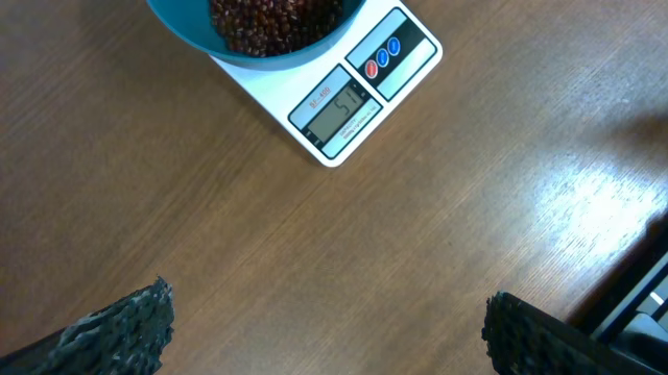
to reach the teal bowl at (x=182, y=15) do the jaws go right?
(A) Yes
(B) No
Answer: (B)
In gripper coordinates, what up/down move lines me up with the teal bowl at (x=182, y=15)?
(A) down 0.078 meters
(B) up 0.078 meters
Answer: (B)
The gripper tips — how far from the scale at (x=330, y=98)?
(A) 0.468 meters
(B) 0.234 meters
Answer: (B)
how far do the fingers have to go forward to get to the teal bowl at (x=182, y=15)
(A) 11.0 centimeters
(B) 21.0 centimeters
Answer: (B)
